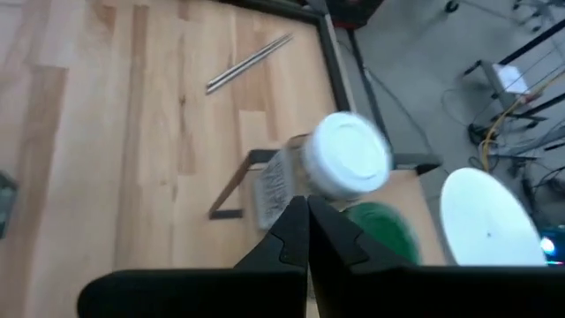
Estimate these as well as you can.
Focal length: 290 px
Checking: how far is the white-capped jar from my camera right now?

143 mm

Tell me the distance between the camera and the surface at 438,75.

2359 mm

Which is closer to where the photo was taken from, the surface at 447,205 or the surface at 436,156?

The surface at 436,156

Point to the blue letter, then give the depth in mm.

Not in frame

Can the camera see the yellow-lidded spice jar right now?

No

